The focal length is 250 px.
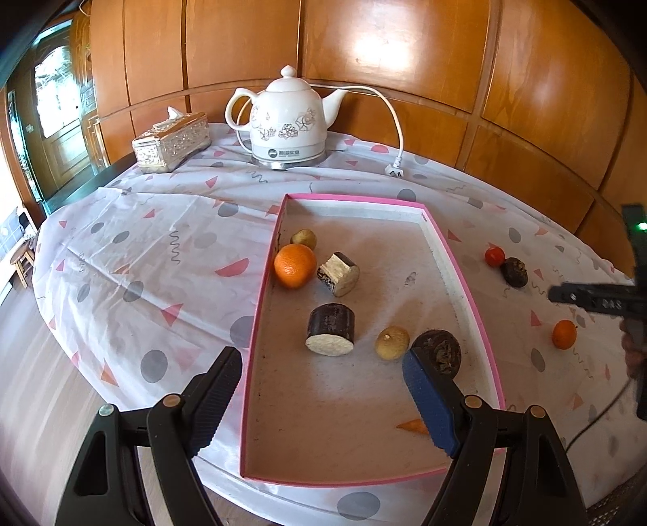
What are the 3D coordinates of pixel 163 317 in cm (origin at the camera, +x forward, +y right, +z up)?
(20.4, -15.3, -3.4)

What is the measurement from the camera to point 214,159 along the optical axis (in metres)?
0.452

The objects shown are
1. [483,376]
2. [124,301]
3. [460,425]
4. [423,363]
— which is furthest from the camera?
[124,301]

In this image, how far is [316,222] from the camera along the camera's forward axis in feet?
0.996

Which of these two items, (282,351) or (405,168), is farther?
(405,168)

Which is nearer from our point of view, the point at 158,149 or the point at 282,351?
the point at 282,351

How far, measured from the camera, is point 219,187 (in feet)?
1.222

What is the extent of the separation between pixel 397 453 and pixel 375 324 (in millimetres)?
112

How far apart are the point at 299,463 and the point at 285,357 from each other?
8.3cm

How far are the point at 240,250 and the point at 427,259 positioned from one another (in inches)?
8.51

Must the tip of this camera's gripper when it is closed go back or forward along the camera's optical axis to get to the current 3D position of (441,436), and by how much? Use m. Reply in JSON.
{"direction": "back", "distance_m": 0.066}

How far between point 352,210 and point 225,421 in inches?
10.79

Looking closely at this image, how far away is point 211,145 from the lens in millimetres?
515

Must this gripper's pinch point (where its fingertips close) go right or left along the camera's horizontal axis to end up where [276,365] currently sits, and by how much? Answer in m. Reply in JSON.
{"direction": "left", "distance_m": 0.035}

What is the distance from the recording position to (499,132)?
1.139 feet

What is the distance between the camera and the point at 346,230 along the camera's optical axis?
296 mm

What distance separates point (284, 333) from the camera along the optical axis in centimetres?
20.3

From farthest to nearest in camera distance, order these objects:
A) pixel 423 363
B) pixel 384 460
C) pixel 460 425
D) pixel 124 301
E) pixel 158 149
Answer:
pixel 158 149
pixel 124 301
pixel 384 460
pixel 423 363
pixel 460 425

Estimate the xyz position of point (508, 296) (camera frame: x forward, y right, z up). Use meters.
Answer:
(0.254, 0.241, -0.019)

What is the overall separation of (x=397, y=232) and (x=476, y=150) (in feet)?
1.076

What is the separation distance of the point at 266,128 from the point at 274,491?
482 mm

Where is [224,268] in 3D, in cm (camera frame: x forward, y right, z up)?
(25.2, -10.4, 1.5)

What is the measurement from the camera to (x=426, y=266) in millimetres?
265

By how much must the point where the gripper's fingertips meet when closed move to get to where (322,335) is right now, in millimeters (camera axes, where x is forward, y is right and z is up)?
(38, 1, -2)

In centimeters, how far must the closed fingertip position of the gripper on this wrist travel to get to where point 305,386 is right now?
6.2

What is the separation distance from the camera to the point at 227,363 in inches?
3.72

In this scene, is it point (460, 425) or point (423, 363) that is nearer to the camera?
point (460, 425)
